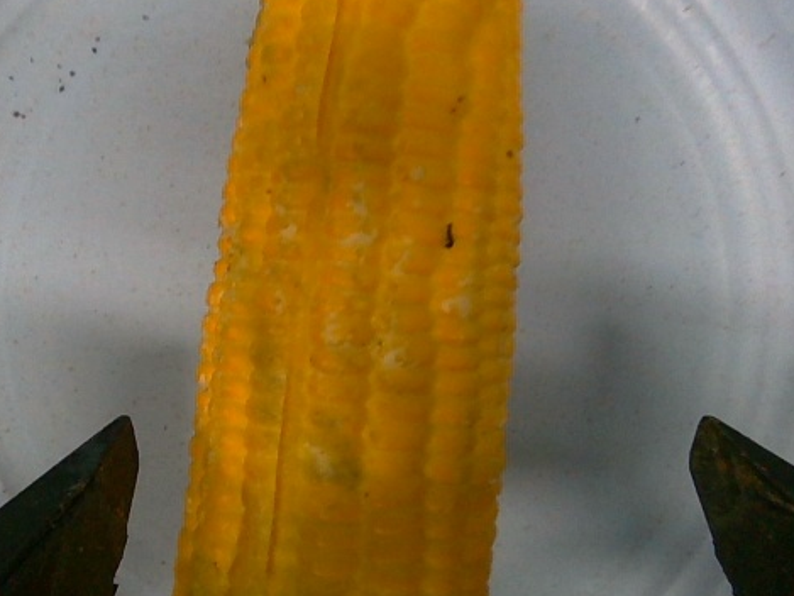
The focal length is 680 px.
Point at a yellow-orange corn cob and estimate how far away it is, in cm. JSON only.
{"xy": [337, 537], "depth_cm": 8.9}
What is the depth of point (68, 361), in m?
0.131
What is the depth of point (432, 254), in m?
0.093
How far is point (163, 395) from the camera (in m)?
0.132
